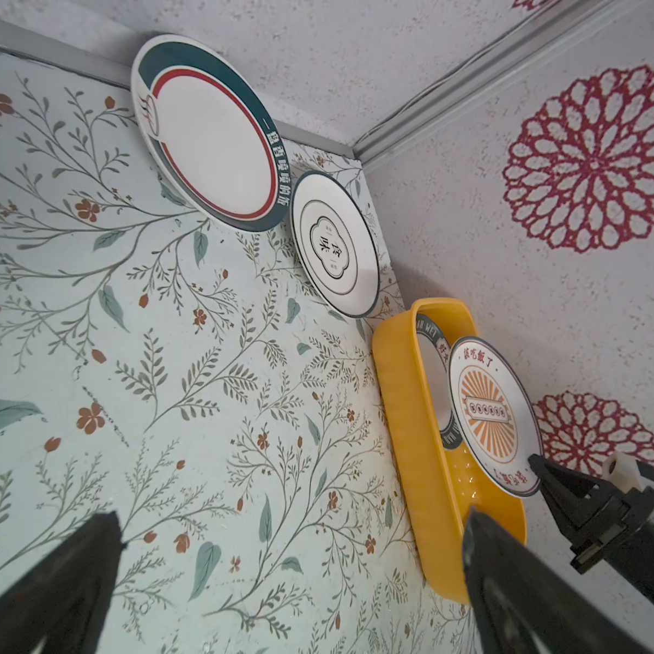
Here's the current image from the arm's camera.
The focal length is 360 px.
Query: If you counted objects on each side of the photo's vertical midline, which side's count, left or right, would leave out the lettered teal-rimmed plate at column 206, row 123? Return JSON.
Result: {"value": "right"}
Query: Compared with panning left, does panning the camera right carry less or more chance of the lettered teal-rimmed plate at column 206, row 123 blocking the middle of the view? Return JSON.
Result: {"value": "less"}
